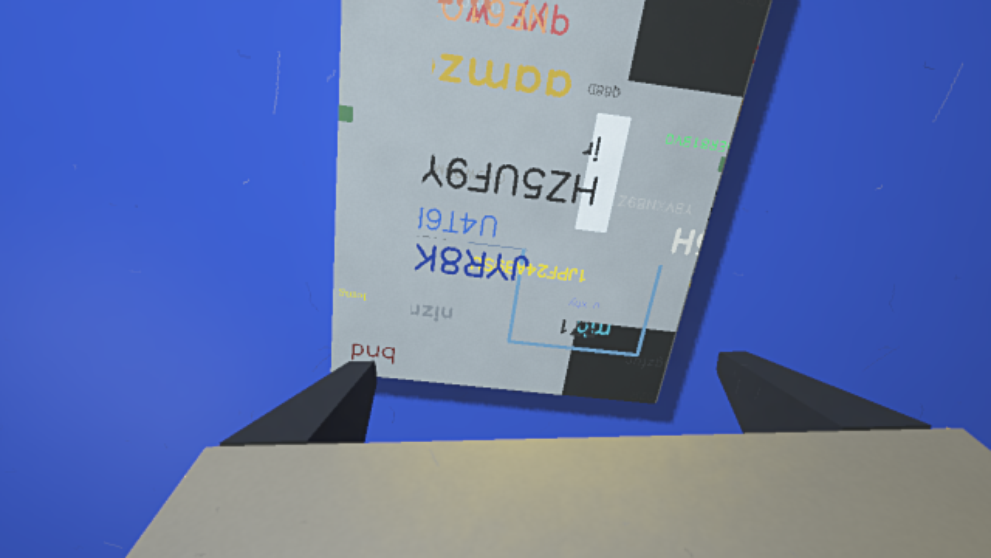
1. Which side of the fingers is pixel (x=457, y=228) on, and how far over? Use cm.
Looks like 2.4 cm to the left.
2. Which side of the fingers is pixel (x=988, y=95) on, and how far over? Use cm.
Looks like 16.5 cm to the right.
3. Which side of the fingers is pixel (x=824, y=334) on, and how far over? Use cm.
Looks like 12.7 cm to the right.
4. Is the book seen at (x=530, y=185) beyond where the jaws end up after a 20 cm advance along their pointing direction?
no
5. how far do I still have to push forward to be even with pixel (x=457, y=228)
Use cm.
Looks like 8.2 cm.
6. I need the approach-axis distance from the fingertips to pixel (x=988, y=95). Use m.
0.101 m ahead.
